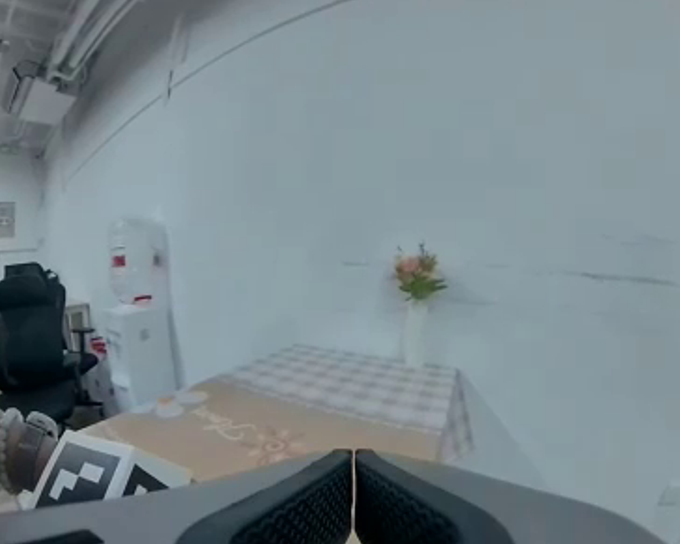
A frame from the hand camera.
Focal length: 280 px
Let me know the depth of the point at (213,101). 122.0 cm
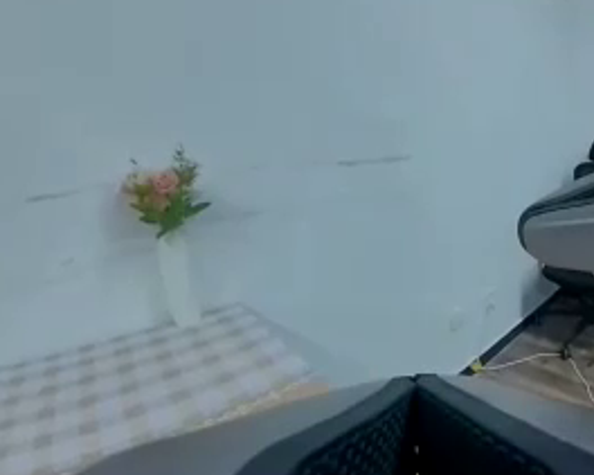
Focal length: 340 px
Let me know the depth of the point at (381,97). 93.6 cm
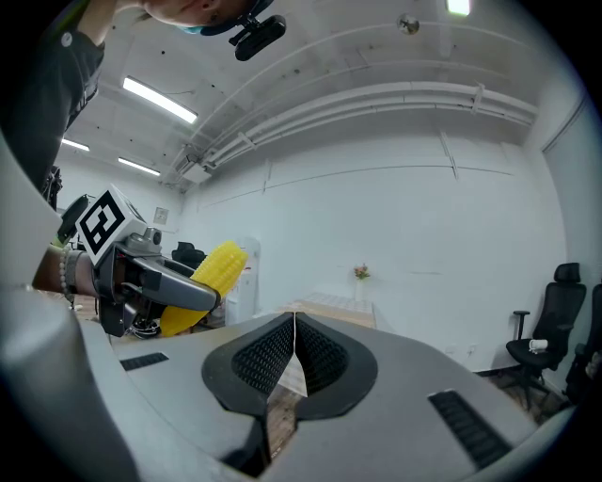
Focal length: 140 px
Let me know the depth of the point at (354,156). 146.4 cm
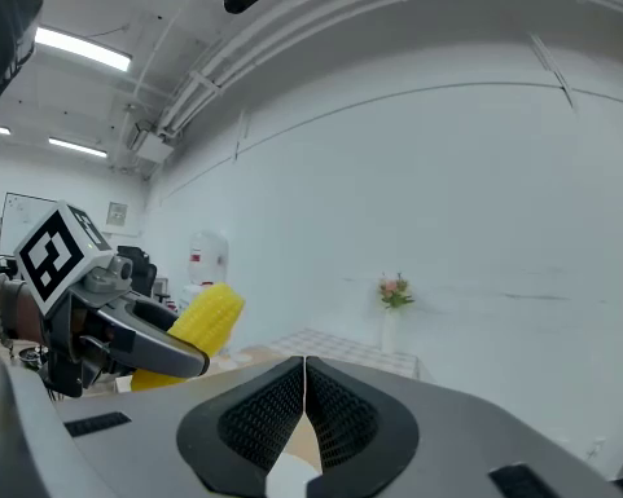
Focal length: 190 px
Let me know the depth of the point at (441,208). 74.9 cm
